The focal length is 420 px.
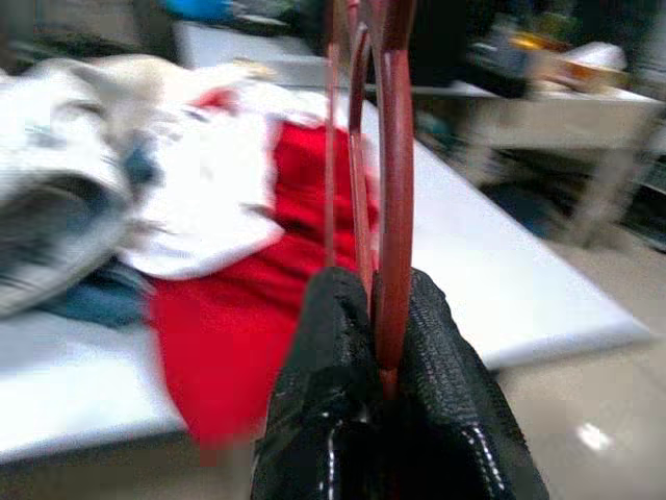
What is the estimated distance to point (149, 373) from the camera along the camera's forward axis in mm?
249

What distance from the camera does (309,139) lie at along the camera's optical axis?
0.387 m

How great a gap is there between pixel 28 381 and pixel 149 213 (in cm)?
12.7

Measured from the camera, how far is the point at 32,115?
0.891ft

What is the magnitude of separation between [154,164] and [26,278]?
121 mm

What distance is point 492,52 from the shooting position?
1070 mm

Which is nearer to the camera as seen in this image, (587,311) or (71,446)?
(71,446)

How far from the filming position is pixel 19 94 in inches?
11.04

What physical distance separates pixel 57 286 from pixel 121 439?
115 millimetres

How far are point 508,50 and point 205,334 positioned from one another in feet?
3.540

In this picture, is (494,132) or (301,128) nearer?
(301,128)

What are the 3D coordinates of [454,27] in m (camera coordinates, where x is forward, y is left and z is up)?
(0.908, -0.272, 0.481)

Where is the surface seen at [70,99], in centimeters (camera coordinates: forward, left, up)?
(30.8, 19.1, 10.9)

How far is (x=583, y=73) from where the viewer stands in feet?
3.619

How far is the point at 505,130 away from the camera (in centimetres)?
107.9

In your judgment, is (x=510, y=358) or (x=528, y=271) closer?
(x=510, y=358)

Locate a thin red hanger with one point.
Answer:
(390,156)

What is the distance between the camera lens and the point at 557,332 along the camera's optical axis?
34.0 centimetres
